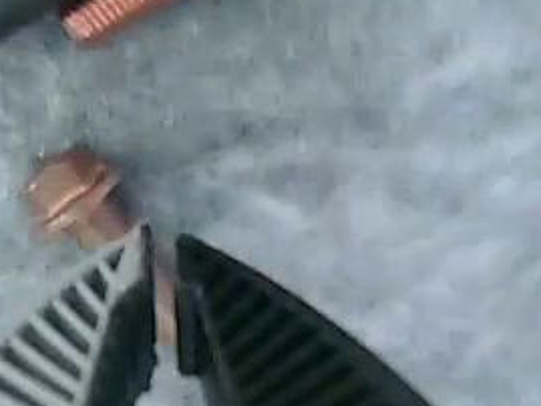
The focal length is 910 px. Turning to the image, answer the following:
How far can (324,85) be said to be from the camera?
17.7cm

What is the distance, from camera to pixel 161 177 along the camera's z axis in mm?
172

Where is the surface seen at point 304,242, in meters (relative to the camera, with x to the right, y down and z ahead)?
(0.007, 0.008, 0.178)

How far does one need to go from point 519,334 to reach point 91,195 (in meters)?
0.091

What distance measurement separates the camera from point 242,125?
0.174 m

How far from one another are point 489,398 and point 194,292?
90mm

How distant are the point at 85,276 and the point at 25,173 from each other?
0.058 meters

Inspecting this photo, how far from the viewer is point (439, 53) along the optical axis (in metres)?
0.181

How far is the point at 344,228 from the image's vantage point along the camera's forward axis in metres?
0.179

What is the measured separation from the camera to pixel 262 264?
176 millimetres

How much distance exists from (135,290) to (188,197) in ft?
0.193

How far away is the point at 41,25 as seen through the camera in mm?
165

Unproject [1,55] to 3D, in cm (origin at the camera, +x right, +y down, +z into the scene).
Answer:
(-4.9, -2.7, 16.5)

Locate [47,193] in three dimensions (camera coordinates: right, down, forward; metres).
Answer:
(-0.039, -0.002, 0.158)

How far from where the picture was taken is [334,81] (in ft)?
0.580

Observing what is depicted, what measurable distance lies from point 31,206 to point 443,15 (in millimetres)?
88

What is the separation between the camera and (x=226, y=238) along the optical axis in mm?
175
